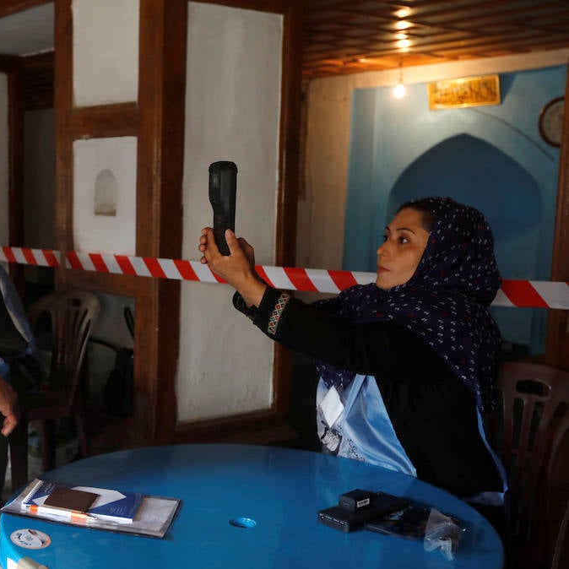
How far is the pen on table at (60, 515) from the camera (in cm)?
159.5
